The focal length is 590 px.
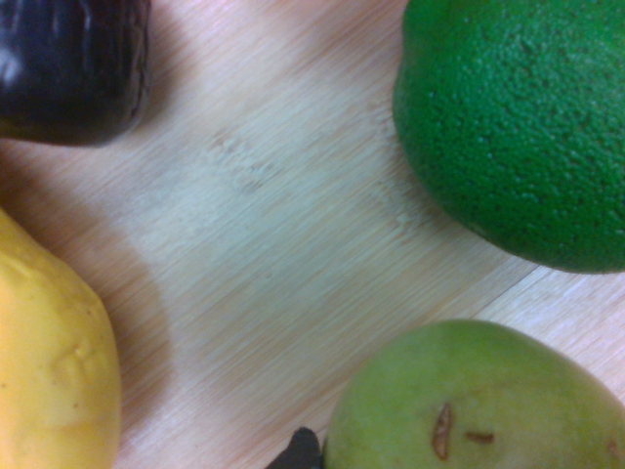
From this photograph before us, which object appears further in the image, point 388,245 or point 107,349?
point 388,245

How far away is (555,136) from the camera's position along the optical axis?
121mm

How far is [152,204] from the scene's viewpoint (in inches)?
6.84

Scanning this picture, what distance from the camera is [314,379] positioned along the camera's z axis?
17.9 cm

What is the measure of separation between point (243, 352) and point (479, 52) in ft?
0.348

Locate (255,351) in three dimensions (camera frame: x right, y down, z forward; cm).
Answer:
(-1.8, 3.7, 17.7)

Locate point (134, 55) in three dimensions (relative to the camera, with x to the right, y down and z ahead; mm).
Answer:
(-42, -40, 138)

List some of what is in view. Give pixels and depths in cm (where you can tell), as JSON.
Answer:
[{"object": "yellow fruit", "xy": [49, 361], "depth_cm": 13.2}, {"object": "apple", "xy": [479, 401]}, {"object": "darker green round fruit", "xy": [517, 126], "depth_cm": 12.3}, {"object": "tray floor", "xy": [274, 225], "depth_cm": 17.6}]

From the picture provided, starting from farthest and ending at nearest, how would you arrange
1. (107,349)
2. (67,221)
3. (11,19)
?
1. (67,221)
2. (107,349)
3. (11,19)

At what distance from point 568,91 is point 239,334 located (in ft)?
0.361

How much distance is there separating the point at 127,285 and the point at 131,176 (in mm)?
32

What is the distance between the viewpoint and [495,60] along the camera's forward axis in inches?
4.88

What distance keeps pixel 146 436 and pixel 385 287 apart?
0.272ft

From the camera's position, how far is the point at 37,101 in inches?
4.88

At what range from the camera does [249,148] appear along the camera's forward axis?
0.175 m

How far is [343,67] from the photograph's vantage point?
176 mm

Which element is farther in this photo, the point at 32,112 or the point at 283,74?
the point at 283,74

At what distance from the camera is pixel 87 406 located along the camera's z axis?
139mm
